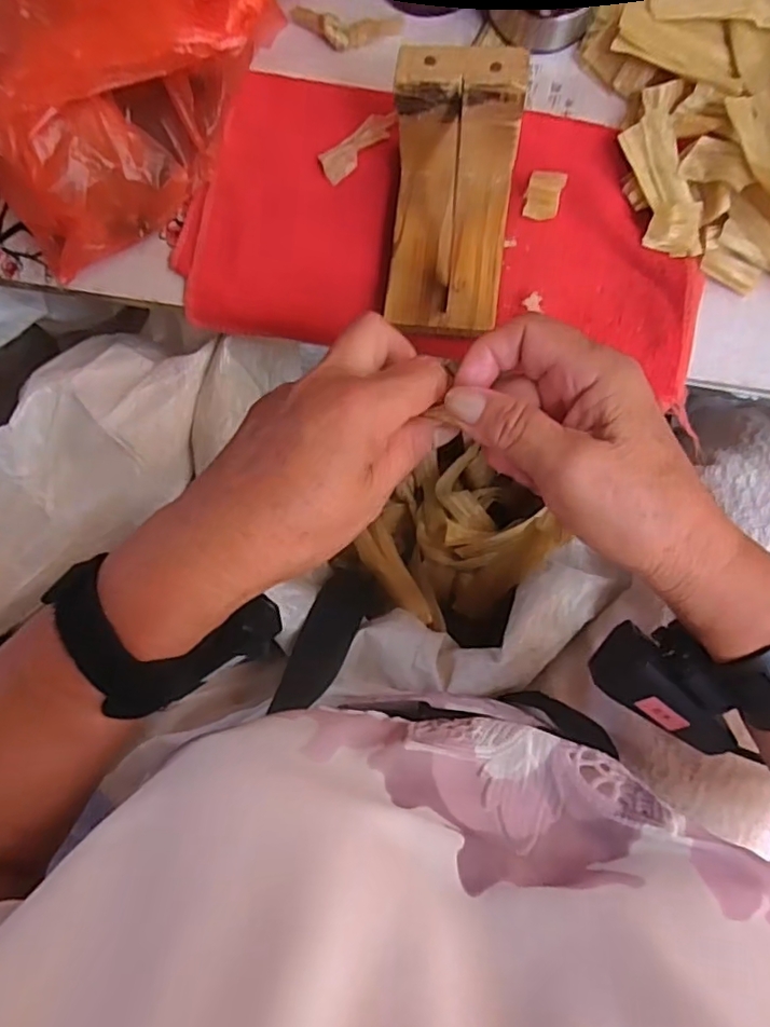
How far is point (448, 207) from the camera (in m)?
0.286
